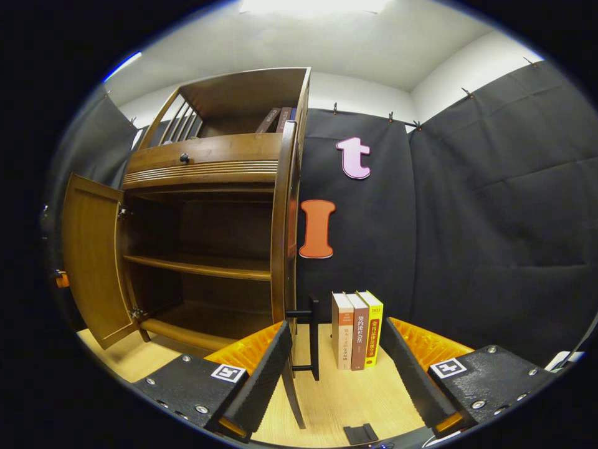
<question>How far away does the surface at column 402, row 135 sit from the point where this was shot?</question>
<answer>103.0 centimeters.</answer>
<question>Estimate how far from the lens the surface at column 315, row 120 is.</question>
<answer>105.1 centimeters.</answer>
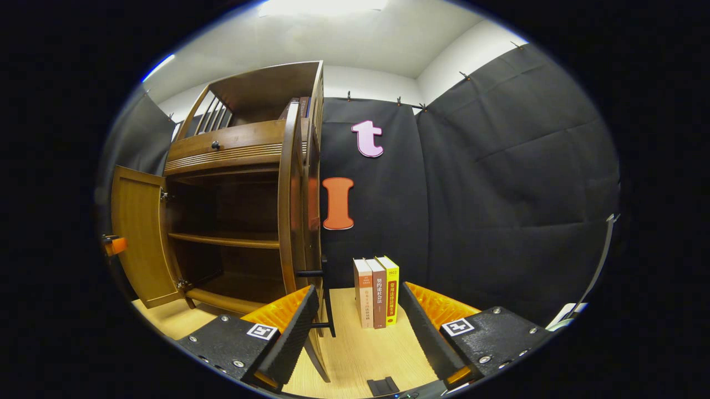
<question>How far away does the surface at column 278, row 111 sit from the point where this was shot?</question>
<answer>81.0 centimeters.</answer>
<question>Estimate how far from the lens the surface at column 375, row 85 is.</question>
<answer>170.8 centimeters.</answer>
